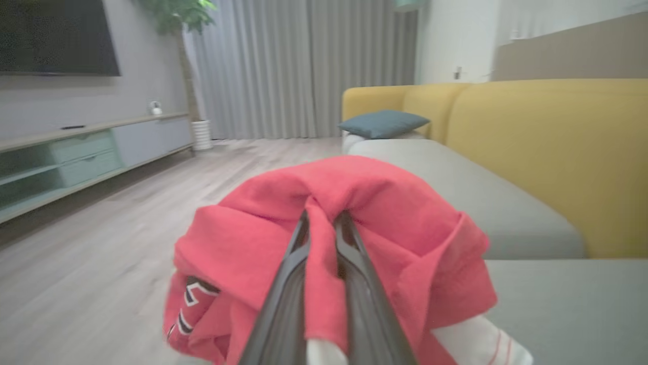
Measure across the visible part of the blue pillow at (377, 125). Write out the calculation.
True size: about 51.5 cm
Edge pixels: (349, 131), (421, 117)
Size in the image = sqrt((421 - 349)^2 + (131 - 117)^2) = 73 px
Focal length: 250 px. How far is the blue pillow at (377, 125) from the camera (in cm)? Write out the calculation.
Distance from the camera = focal length * true size / size in the image = 250 * 51.5 / 73 = 176.4 cm
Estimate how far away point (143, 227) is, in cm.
136.0
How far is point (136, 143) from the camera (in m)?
2.014
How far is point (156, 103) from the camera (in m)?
2.594
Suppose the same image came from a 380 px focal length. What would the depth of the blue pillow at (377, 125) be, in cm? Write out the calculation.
Distance from the camera = focal length * true size / size in the image = 380 * 51.5 / 73 = 268.1 cm
